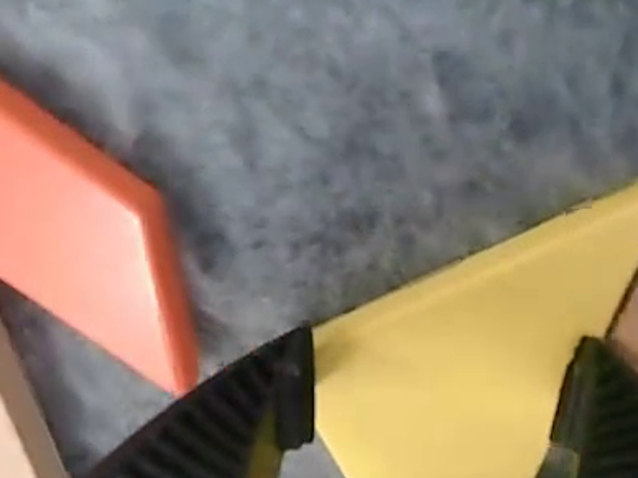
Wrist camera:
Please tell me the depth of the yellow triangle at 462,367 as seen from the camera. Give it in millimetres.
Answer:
Roughly 123 mm from the viewpoint.
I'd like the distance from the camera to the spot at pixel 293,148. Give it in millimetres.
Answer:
118 mm, roughly.
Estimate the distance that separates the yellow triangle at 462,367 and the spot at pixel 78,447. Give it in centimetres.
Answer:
About 7.2 cm.
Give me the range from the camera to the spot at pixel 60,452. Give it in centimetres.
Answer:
The depth is 14.1 cm.
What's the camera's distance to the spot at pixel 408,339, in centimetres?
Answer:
Maybe 12.1 cm.
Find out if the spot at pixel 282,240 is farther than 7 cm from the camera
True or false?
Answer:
true
